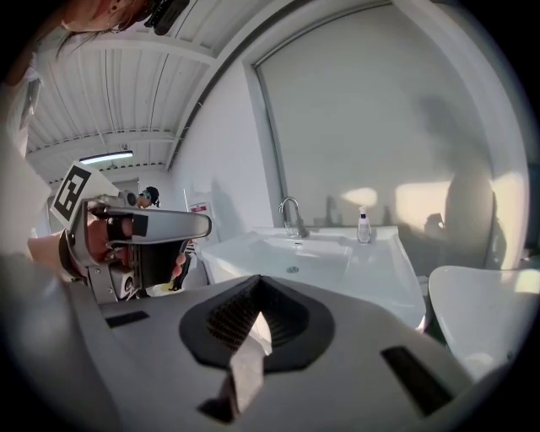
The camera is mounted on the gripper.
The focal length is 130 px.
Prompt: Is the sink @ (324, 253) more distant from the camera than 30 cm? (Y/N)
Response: Y

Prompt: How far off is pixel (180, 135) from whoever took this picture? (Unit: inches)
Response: Approx. 78 in

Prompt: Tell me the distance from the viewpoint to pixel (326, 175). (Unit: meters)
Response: Approx. 0.75 m

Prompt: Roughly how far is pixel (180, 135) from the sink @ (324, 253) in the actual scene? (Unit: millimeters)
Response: Approx. 3035 mm

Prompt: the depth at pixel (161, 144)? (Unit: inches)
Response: Approx. 86 in

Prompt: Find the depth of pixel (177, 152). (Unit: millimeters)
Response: Approx. 2504 mm

